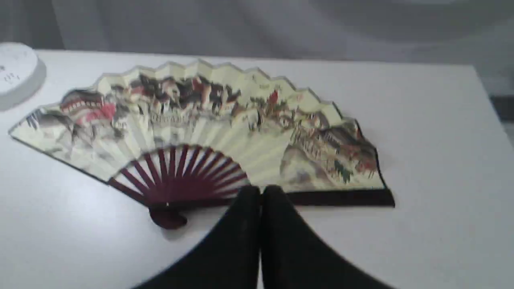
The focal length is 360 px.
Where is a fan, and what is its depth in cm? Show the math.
Pixel: (182, 133)
Endpoints: (53, 157), (358, 126)
Size in the image = √((358 - 53)² + (157 - 126)²) = 307 px
True size ≈ 46.9 cm
Distance from the camera = focal length × true size / size in the image = 360 × 46.9 / 307 = 55.0 cm
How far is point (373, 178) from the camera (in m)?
0.526
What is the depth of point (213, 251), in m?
0.074
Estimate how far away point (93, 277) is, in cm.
44.1
